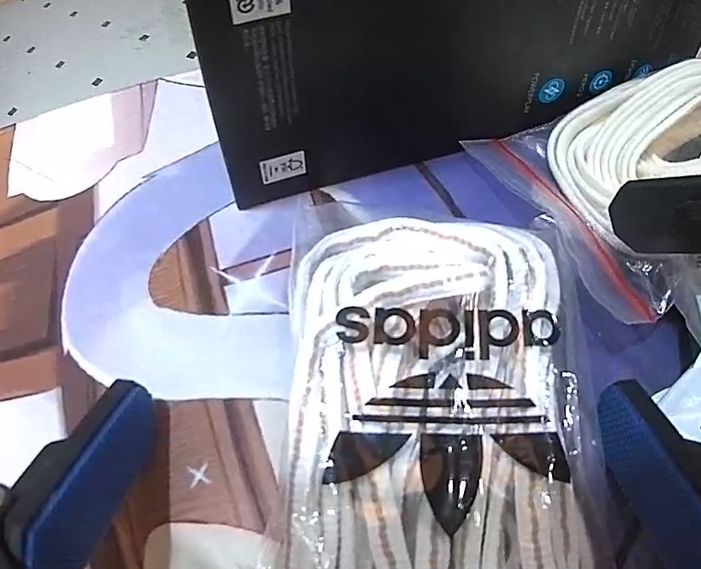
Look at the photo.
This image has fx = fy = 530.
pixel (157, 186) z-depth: 15.5 cm
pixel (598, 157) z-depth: 13.5 cm
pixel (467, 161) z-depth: 15.8 cm
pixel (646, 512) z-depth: 7.9 cm
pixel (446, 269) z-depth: 11.1 cm
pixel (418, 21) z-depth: 11.4 cm
